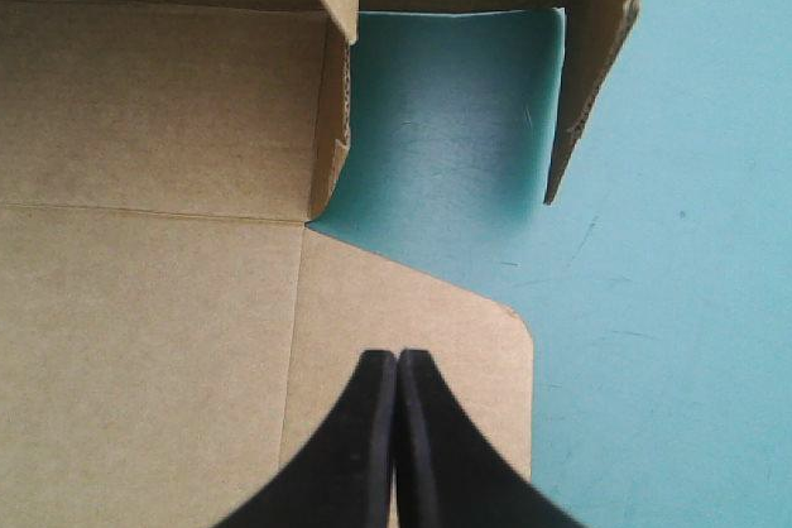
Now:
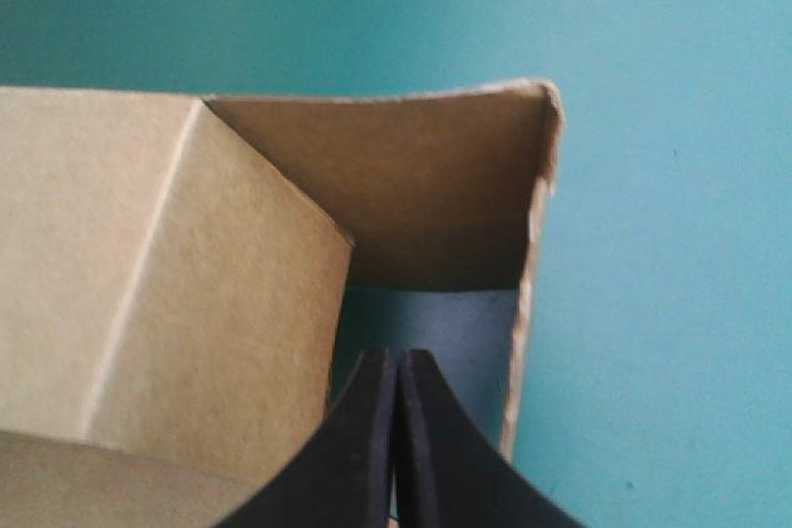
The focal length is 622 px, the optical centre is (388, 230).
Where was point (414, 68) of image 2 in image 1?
out of view
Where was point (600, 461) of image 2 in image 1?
[647, 190]
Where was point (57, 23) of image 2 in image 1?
out of view
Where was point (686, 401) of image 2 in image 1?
[744, 122]
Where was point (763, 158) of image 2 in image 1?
out of view
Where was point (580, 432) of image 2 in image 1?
[624, 159]
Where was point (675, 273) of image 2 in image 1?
out of view
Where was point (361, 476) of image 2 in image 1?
on the gripper
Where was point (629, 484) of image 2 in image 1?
[680, 213]
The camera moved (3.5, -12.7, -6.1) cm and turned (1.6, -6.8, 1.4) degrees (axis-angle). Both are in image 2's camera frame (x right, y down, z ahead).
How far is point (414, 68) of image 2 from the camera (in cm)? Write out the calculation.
In image 1: out of view, so can't triangulate
Estimated depth ~ 37.5 cm
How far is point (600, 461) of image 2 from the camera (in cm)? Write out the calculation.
In image 1: (647, 190)
Lens distortion: small
Without the rotation = (647, 190) rotated by (-1.6, 6.8, -1.4) degrees = (737, 198)
Disparity in y = 198 - 461 = -263 px
Pixels from centre = 198 - 230 = -32 px
Depth = (focal length * move down - pixels from centre * move ahead) / disparity = (622 * (-12.7) - (-32) * (-6.1)) / (-263) = (-7899.4 - 195.2) / (-263) = -8094.6 / (-263) = 30.8 cm
